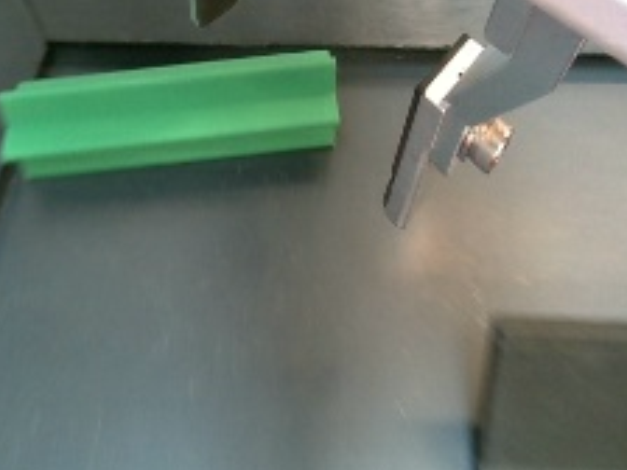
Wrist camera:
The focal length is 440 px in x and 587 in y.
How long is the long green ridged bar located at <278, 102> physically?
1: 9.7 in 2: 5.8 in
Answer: 2
